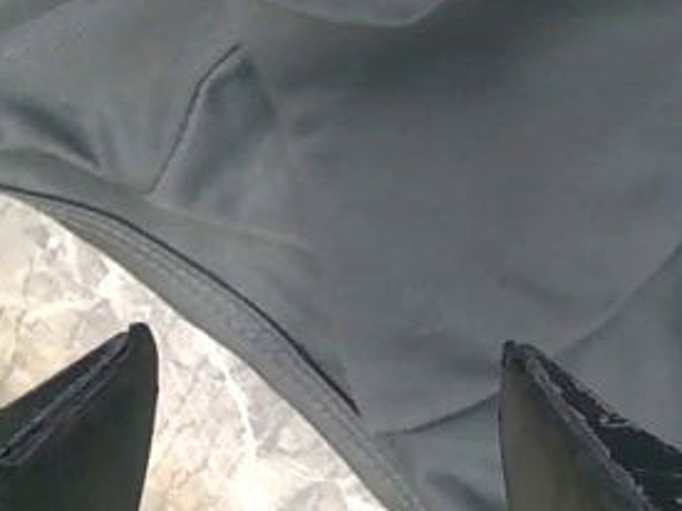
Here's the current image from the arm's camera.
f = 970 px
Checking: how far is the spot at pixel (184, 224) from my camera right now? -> 221 mm
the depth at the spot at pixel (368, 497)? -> 242 mm
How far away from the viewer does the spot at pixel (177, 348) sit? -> 236 mm
